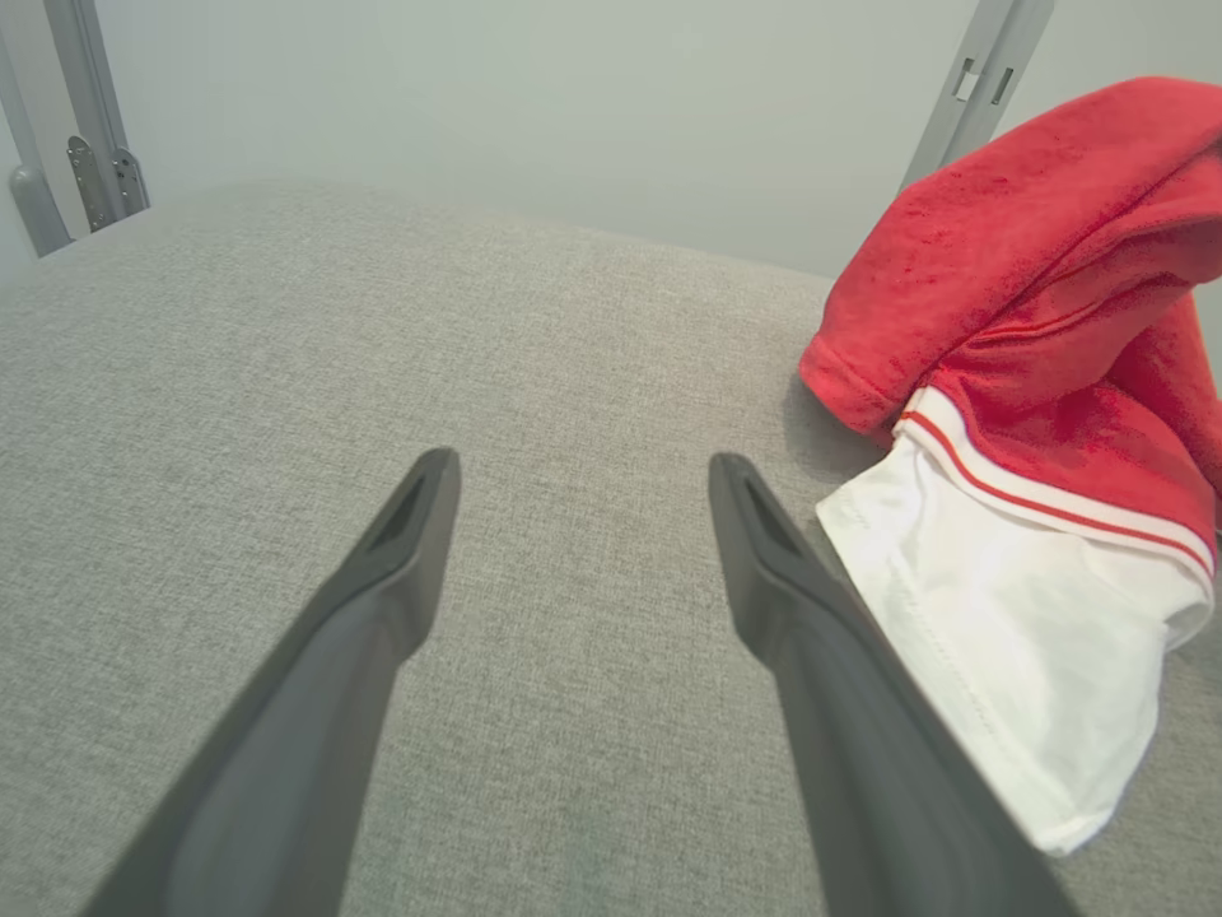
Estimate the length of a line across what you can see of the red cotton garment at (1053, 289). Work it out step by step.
True size ≈ 14.8 cm
Endpoints: (1029, 123), (1089, 536)
Size in the image = √((1089 − 1029)² + (536 − 123)²) = 417 px
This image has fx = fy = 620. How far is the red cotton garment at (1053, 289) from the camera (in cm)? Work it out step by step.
Depth = focal length × true size ÷ size in the image = 620 × 14.8 ÷ 417 = 22.0 cm
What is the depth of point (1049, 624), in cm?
19.0
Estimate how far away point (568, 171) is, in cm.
74.2
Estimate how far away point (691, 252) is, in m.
0.444
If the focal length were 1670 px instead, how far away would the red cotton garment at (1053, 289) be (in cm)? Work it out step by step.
Depth = focal length × true size ÷ size in the image = 1670 × 14.8 ÷ 417 = 59.3 cm
